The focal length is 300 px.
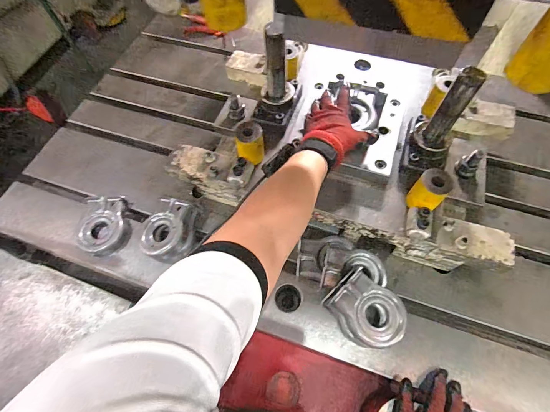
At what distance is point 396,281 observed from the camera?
1.919 feet

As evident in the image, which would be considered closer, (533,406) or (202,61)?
(533,406)

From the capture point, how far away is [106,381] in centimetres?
16.2

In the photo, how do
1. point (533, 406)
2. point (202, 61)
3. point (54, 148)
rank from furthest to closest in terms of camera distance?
1. point (202, 61)
2. point (54, 148)
3. point (533, 406)

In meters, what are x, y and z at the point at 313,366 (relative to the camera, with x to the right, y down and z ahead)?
(0.072, 0.302, 0.560)

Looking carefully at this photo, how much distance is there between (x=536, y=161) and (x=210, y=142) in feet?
2.54

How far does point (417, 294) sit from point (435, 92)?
392 mm

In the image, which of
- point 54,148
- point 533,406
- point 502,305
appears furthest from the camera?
point 54,148

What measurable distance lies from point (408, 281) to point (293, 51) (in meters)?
0.54

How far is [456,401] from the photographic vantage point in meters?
0.45

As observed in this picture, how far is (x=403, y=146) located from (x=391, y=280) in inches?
10.57

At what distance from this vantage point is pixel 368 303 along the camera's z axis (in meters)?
0.51

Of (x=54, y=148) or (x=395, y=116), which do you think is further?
(x=54, y=148)

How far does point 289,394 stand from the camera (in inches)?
20.31

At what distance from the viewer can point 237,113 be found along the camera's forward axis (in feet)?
2.21

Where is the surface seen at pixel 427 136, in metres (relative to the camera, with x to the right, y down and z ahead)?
(0.277, -0.127, 0.542)

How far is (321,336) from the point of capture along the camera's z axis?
0.54 m

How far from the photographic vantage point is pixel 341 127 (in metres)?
0.48

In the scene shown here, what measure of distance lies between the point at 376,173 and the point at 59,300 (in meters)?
1.04

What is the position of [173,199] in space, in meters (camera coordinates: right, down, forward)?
(-0.212, -0.013, 0.623)

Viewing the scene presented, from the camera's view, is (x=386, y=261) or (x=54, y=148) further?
(x=54, y=148)

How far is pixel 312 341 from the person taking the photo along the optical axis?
542 mm

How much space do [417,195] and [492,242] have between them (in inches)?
6.19
